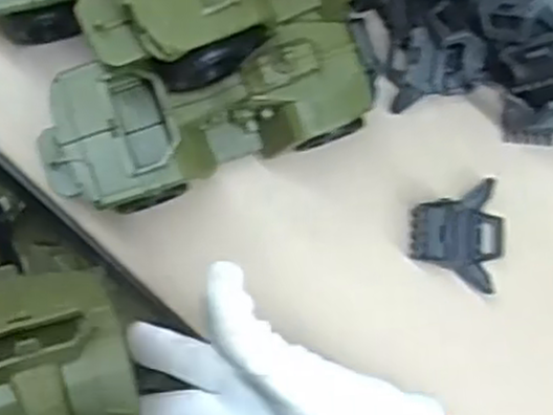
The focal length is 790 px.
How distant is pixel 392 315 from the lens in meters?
0.508

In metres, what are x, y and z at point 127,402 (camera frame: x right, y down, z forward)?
(-0.062, 0.081, 0.319)

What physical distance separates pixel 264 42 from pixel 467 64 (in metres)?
0.129

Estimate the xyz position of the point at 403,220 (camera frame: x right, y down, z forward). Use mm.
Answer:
(79, 9, 510)

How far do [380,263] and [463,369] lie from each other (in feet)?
0.277

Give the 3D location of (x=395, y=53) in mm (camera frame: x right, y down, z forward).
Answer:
(72, -95, 510)

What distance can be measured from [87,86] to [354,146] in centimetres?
17.7

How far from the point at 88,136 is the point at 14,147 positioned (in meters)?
0.092

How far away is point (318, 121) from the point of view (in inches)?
17.30

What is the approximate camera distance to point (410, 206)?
510 mm

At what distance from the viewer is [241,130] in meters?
0.477

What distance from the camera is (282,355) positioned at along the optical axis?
32.6cm

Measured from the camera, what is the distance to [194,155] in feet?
1.469

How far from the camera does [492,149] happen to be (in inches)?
20.45

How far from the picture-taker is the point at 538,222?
518mm

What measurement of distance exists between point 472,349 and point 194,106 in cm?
23.5

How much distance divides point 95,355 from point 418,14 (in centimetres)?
30.6

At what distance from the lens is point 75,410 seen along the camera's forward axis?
31.2 cm
